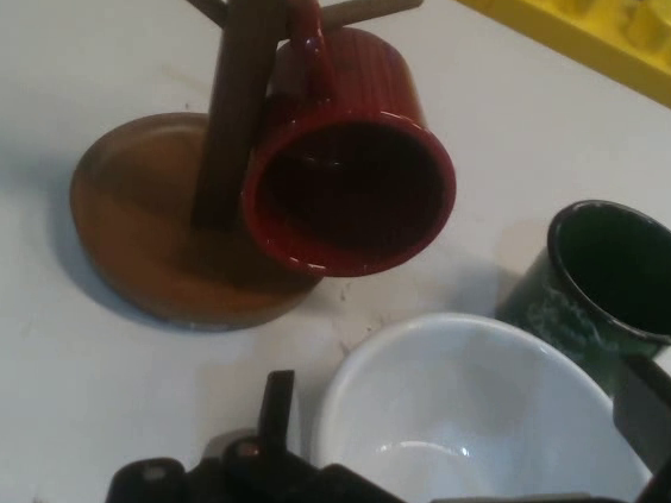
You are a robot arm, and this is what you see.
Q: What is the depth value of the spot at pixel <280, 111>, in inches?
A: 12.6in
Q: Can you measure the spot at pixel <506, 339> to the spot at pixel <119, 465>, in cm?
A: 17.3cm
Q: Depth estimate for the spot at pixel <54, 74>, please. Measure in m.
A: 0.454m
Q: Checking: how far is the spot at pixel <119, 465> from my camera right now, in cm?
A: 30.5cm
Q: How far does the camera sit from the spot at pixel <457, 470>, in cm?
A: 32.5cm
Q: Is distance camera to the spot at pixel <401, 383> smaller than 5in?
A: nope
